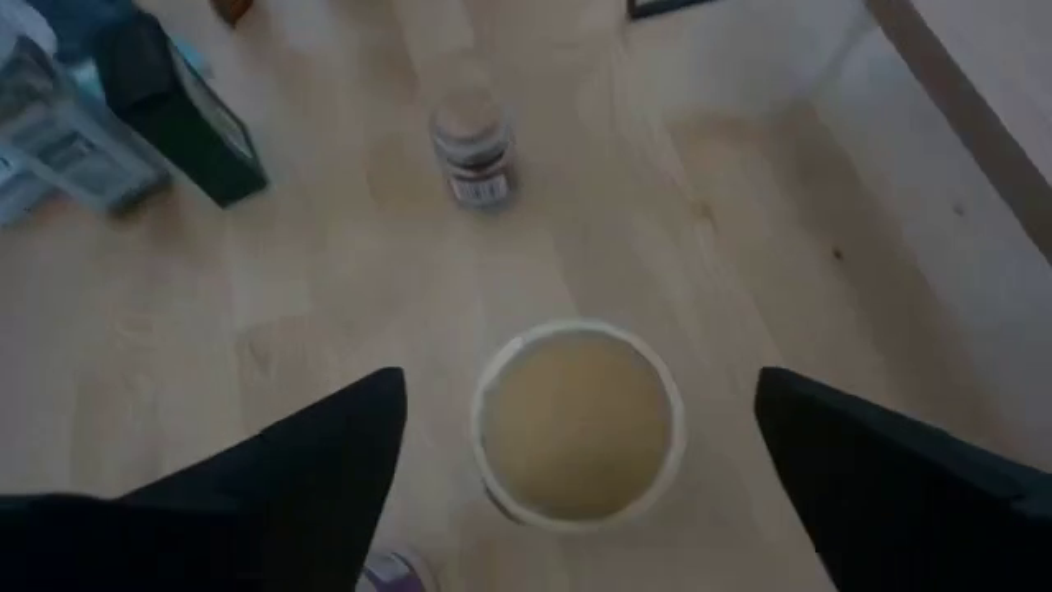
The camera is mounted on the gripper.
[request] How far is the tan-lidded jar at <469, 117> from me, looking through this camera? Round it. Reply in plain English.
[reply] The camera is 0.25 m from the tan-lidded jar at <469, 117>.
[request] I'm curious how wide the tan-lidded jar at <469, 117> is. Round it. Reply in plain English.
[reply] 0.04 m or so.
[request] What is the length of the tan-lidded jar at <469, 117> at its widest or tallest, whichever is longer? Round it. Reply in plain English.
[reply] It's 0.06 m long.
